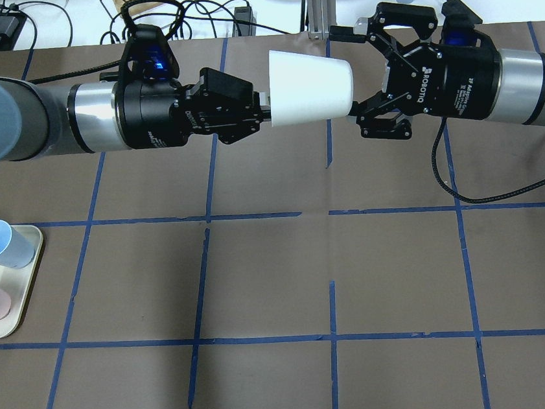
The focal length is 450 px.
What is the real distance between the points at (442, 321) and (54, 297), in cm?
71.1
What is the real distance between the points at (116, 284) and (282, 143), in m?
0.427
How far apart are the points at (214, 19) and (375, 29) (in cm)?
89.1
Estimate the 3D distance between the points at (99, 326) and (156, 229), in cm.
20.5
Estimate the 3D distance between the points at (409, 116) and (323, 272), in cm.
39.3
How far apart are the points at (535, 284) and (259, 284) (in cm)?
49.5
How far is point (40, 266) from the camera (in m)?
0.870
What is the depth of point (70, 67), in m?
1.083
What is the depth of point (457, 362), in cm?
75.9
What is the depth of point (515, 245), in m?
0.835
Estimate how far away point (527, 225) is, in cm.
85.3
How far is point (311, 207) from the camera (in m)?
0.896
